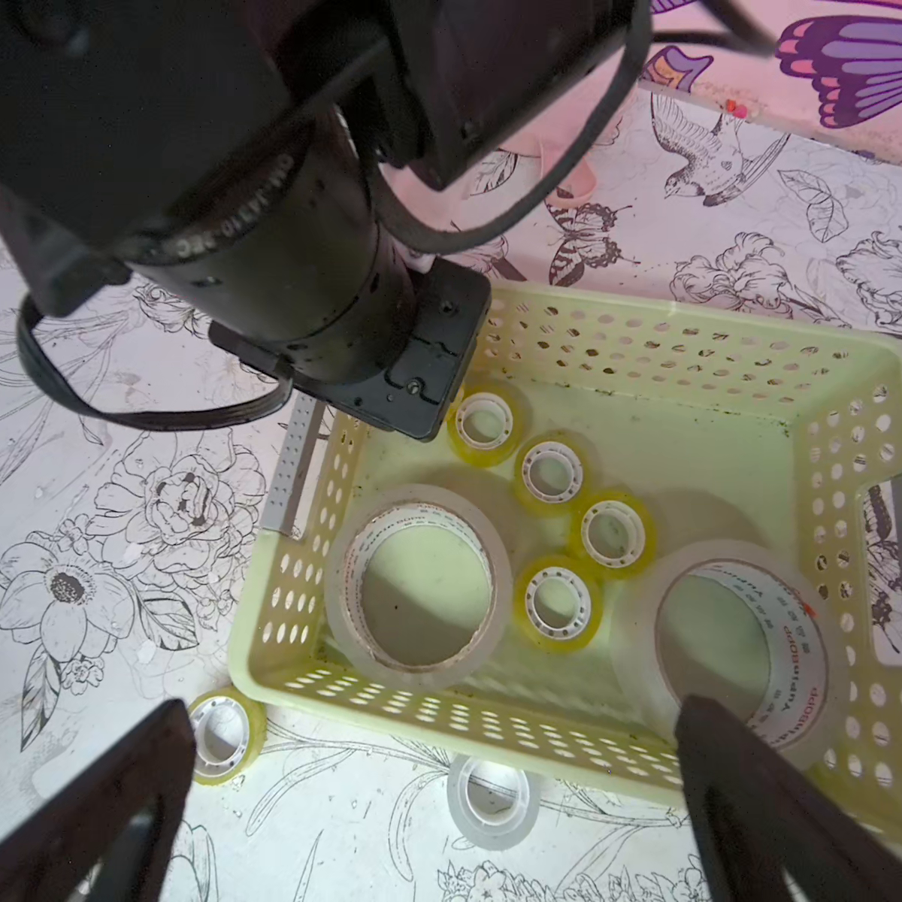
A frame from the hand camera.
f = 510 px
**Is the wide whitish tape roll at (x=492, y=818) less than 9 centimetres from where the fingers end?
[1] No
[2] Yes**
[1]

